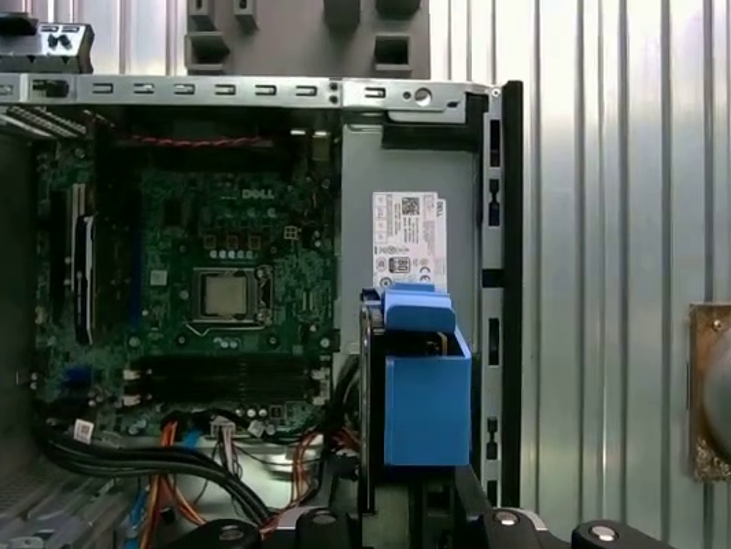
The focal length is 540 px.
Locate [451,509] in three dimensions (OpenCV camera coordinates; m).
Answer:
(0.020, 0.055, 0.127)

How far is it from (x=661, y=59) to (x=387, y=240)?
348 mm

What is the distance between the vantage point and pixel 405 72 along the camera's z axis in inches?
16.82

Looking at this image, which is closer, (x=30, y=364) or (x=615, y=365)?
(x=30, y=364)

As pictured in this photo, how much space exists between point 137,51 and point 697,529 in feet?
2.127

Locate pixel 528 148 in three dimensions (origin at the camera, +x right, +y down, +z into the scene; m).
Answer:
(0.144, -0.110, 0.472)

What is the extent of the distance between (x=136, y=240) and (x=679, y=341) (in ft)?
1.557

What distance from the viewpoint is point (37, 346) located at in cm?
44.4

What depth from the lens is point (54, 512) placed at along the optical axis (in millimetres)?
354

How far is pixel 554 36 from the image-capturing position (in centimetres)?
47.1

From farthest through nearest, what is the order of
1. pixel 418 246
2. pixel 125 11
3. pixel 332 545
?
pixel 125 11
pixel 418 246
pixel 332 545

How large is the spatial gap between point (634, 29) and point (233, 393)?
47.1cm

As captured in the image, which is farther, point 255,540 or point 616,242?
point 616,242

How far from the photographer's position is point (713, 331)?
467mm

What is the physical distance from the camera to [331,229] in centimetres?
45.2

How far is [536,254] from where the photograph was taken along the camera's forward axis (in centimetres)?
47.6

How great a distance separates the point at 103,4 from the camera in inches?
18.01

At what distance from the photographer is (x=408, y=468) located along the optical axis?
130 mm

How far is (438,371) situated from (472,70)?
40.9 centimetres

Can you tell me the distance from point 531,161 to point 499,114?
0.184 m

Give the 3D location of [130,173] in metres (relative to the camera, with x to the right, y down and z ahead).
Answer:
(-0.186, -0.080, 0.429)

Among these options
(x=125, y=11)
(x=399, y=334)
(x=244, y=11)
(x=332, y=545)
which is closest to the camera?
(x=332, y=545)

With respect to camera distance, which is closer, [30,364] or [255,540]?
[255,540]
